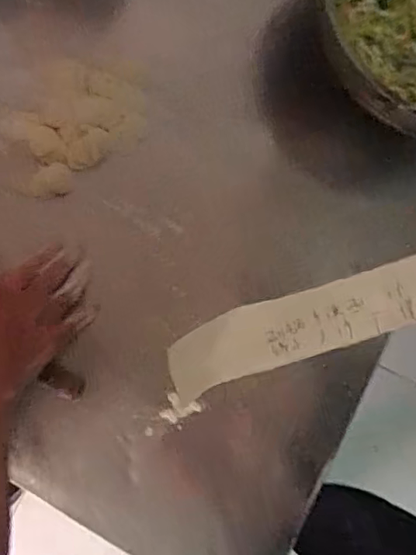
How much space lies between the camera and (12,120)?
21.51 inches

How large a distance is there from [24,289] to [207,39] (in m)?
0.56

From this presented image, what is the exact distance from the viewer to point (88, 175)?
1.830 feet

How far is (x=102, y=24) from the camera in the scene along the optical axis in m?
0.79

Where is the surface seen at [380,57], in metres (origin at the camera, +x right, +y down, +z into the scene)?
(0.178, -0.246, 0.603)

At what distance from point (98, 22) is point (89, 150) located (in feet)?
1.15

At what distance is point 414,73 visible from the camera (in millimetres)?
609

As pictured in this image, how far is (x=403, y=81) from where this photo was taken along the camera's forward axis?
609 mm

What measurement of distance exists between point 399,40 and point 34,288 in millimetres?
473

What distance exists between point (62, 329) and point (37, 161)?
0.19 meters

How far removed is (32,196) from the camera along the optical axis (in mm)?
546

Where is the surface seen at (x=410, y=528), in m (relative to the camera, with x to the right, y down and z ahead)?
(0.269, 0.348, 0.856)

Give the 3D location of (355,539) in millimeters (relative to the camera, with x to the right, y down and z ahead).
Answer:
(199, 378, 876)

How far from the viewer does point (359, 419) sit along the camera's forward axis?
4.676 ft

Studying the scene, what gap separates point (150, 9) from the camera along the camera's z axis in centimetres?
77.7

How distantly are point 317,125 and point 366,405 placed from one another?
0.90 m

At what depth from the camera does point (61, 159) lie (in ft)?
1.81
